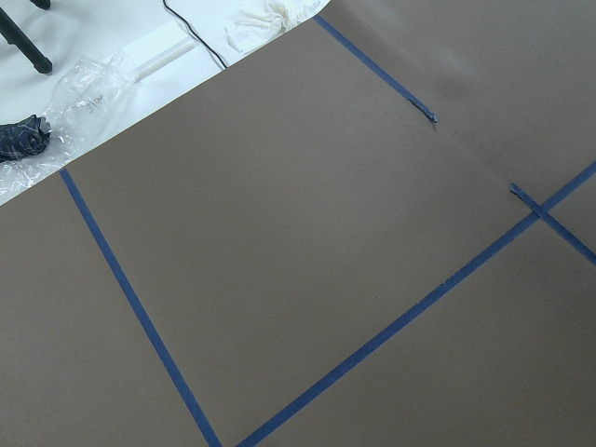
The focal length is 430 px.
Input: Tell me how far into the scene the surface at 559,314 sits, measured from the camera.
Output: I'd say 41.2 centimetres.
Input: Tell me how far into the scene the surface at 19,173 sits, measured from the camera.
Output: I'd say 64.3 centimetres.
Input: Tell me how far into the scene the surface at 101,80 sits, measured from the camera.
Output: I'd say 69.5 centimetres.
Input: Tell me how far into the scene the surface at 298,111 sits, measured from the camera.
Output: I'd say 54.1 centimetres.
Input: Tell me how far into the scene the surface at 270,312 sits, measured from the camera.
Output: I'd say 44.0 centimetres.
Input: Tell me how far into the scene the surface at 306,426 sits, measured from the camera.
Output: I'd say 39.2 centimetres.
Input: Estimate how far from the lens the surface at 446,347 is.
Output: 40.9 centimetres.
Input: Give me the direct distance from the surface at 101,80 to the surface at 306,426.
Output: They're about 60.8 centimetres apart.
